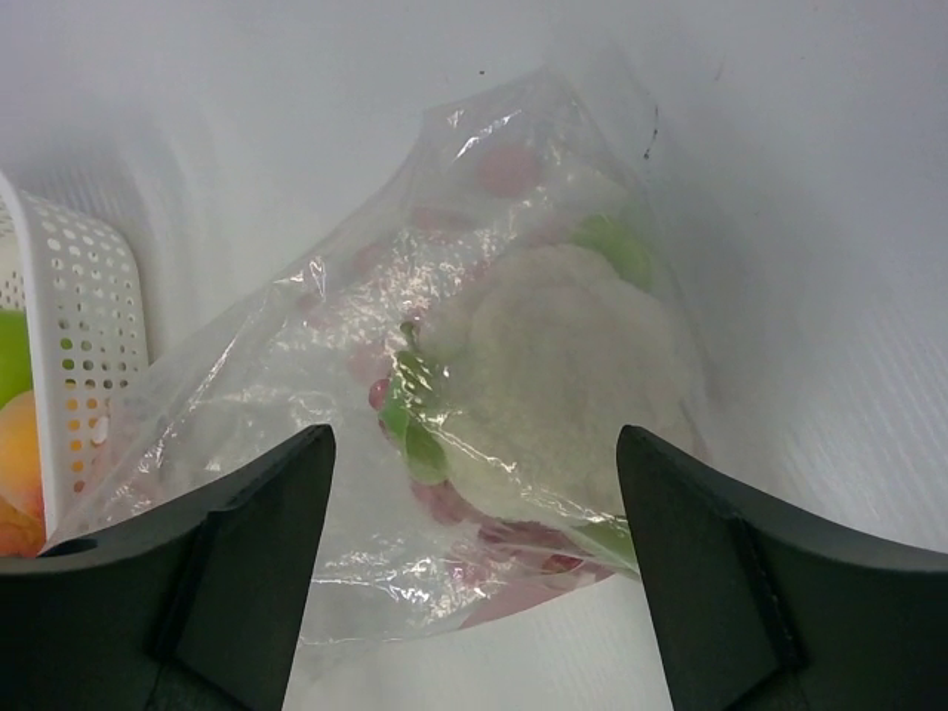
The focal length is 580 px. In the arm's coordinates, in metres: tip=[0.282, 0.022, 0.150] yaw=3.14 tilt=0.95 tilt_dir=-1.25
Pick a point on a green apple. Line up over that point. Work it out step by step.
Green apple: at (15, 341)
Spot straight below the gripper: (553, 416)
Error right in the picture: about -0.351 m
Error up in the picture: about 0.037 m
Picture right, in the arm's axes = (cos(yaw), sin(yaw)) = (cos(3.14), sin(3.14)) = (-1.000, 0.002)
Picture up, in the arm's axes = (-sin(yaw), cos(yaw)) = (-0.002, -1.000)
Move = error right * picture right + error up * picture up = -0.351 * (-1.000, 0.002) + 0.037 * (-0.002, -1.000) = (0.351, -0.038) m
Target = tip + move = (0.282, 0.022) + (0.351, -0.038) = (0.633, -0.016) m
Length of the move = sqrt(0.351^2 + (-0.038)^2) = 0.353 m
Already lined up (within 0.02 m)? 0.353 >= 0.02, so no
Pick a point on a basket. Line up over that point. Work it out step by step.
Basket: at (67, 265)
Spot straight below the gripper: (553, 416)
Error right in the picture: about -0.288 m
Error up in the picture: about 0.080 m
Picture right, in the arm's axes = (cos(yaw), sin(yaw)) = (cos(3.14), sin(3.14)) = (-1.000, 0.002)
Picture up, in the arm's axes = (-sin(yaw), cos(yaw)) = (-0.002, -1.000)
Move = error right * picture right + error up * picture up = -0.288 * (-1.000, 0.002) + 0.080 * (-0.002, -1.000) = (0.288, -0.081) m
Target = tip + move = (0.282, 0.022) + (0.288, -0.081) = (0.570, -0.059) m
Length of the move = sqrt(0.288^2 + (-0.081)^2) = 0.299 m
Already lined up (within 0.02 m)? 0.299 >= 0.02, so no
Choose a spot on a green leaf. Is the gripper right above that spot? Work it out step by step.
Green leaf: at (608, 236)
Spot straight below the gripper: (553, 416)
Error right in the picture: about 0.009 m
Error up in the picture: about 0.076 m
Picture right, in the arm's axes = (cos(yaw), sin(yaw)) = (cos(3.14), sin(3.14)) = (-1.000, 0.002)
Picture up, in the arm's axes = (-sin(yaw), cos(yaw)) = (-0.002, -1.000)
Move = error right * picture right + error up * picture up = 0.009 * (-1.000, 0.002) + 0.076 * (-0.002, -1.000) = (-0.009, -0.076) m
Target = tip + move = (0.282, 0.022) + (-0.009, -0.076) = (0.273, -0.054) m
Length of the move = sqrt((-0.009)^2 + (-0.076)^2) = 0.077 m
Lined up (within 0.02 m)? 0.077 >= 0.02, so no
